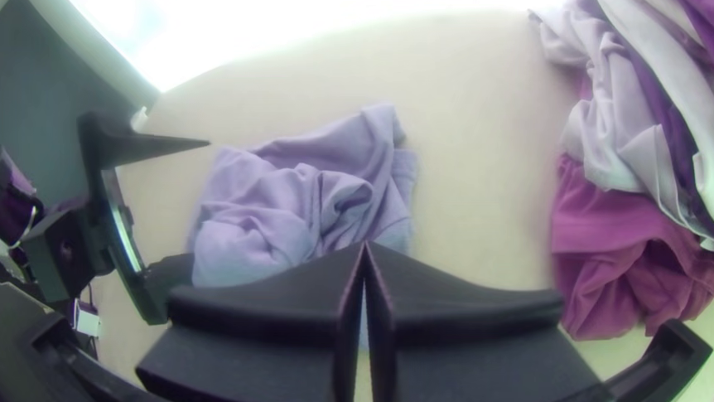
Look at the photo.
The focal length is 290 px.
What's the camera depth reading for pixel <396, 174>?
=> Around 0.214 meters.
Please tell me the depth of pixel <193, 205> as seen from the camera.
=> Around 0.349 meters.
How much distance lies between pixel <156, 123> and pixel <396, 174>, point to point?
=> Around 0.725 meters.
Work out which of pixel <156, 123> and pixel <533, 111> is closer to the camera.
=> Pixel <533, 111>.
Which lies at the greater depth: pixel <312, 72> or pixel <471, 226>?
=> Pixel <312, 72>.
Camera distance of pixel <256, 90>?
=> Around 0.403 meters.
distance pixel <533, 111> and pixel <471, 226>
=> Around 0.114 meters.
